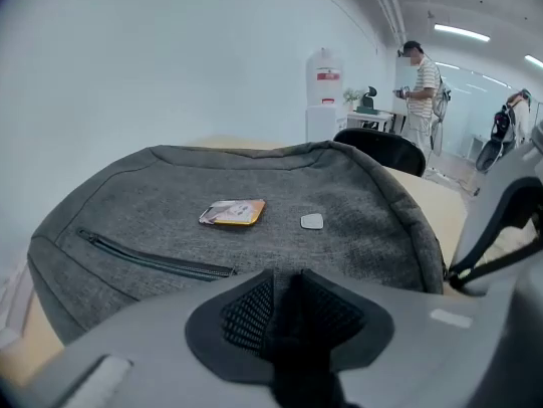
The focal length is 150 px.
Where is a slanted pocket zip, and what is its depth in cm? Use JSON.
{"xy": [154, 258], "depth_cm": 8.5}
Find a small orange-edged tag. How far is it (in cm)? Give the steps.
Position in the image: (234, 213)
Endpoints: (202, 214), (261, 212)
Size in the image = sqrt((261 - 202)^2 + (214 - 212)^2) = 59 px
Physical size ≈ 5.6 cm
Distance = focal length * physical size / size in the image = 150 * 5.6 / 59 = 14.2 cm
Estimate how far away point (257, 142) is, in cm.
52.7
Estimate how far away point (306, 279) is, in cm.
7.4
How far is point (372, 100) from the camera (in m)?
2.020
